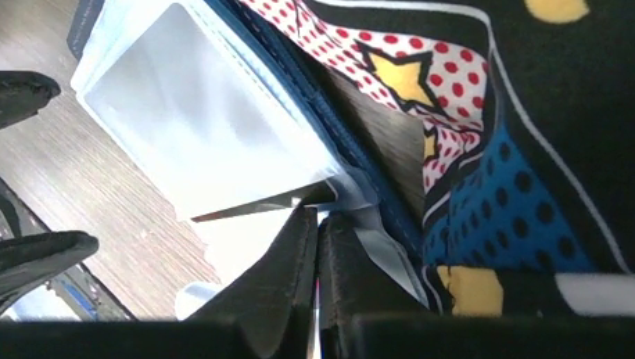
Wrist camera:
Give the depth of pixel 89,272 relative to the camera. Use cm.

Around 39.8 cm.

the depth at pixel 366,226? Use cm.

The depth is 13.6 cm.

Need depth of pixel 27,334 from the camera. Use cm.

Pixel 27,334 sits about 3.4 cm away.

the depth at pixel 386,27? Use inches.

The depth is 3.2 in.

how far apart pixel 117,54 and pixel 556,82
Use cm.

About 12.0 cm apart.

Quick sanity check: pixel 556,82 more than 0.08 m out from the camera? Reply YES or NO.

NO.

